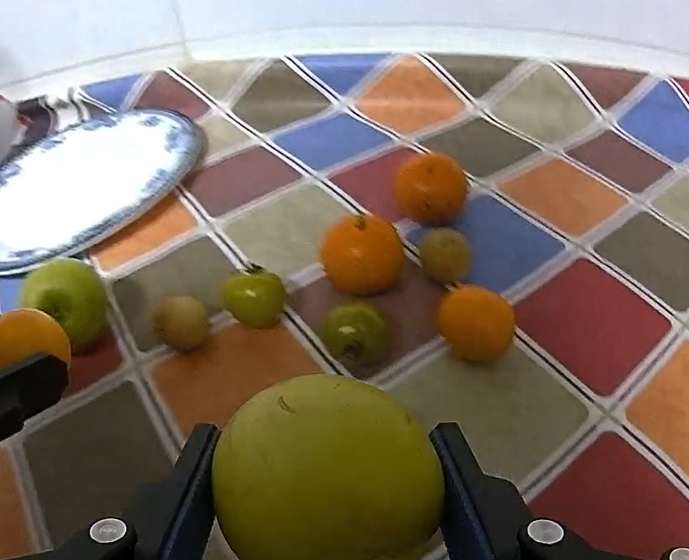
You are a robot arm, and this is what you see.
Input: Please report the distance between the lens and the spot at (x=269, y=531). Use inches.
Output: 3.3 in or so.
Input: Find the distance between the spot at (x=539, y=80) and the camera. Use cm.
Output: Looks like 36.2 cm.
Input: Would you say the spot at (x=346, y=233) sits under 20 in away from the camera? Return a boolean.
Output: true
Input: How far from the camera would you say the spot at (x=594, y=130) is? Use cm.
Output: Estimated at 36.0 cm.
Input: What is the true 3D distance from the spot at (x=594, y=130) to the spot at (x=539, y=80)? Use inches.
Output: Best guess: 2.3 in.
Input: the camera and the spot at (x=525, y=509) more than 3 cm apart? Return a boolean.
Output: true
